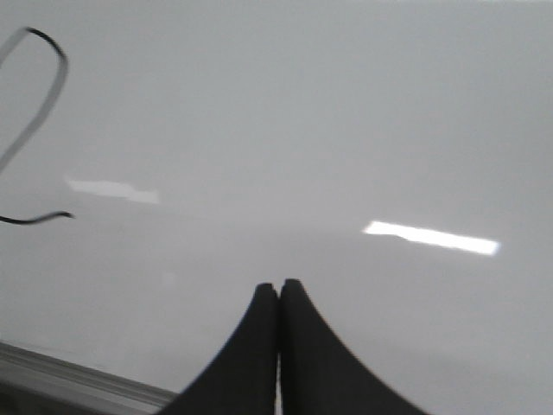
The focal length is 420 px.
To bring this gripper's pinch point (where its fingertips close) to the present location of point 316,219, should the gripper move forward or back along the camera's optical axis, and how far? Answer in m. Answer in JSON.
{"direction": "forward", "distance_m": 0.102}

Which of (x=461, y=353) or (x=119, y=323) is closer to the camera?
(x=461, y=353)

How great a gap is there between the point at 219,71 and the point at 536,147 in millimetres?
165

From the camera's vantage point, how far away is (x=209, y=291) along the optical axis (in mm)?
231

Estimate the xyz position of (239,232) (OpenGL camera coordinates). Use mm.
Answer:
(-22, -18, -229)

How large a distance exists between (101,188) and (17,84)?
3.61 inches

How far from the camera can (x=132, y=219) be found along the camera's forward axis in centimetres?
24.3

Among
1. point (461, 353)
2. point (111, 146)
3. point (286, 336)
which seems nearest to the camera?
point (286, 336)

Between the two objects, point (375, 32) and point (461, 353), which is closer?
point (461, 353)

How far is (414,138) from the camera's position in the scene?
0.688 feet

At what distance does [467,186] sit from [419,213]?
0.083ft

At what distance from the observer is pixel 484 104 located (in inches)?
7.97

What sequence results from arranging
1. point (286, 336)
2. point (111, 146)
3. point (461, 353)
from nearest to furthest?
point (286, 336), point (461, 353), point (111, 146)

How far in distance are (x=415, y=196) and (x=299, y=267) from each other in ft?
0.223

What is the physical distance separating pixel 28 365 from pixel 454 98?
272mm

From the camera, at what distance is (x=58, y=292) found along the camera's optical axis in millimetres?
250

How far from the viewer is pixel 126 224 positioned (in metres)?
0.243

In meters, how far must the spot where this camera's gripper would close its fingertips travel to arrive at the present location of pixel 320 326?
0.030

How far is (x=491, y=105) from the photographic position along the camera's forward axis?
20.1 cm

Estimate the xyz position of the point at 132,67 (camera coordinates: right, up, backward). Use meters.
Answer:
(-0.087, 0.077, -0.253)

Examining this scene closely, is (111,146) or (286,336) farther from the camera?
(111,146)

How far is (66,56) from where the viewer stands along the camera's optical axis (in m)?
0.264

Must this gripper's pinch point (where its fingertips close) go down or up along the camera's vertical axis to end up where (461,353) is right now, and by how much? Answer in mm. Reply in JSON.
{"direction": "down", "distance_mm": 39}

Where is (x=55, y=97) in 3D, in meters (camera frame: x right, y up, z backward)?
(-0.137, 0.062, -0.261)

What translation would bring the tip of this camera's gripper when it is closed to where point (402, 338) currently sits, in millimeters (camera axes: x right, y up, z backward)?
(58, -35, -86)

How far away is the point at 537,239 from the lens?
19.1 centimetres

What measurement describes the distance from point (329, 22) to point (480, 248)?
14.0 cm
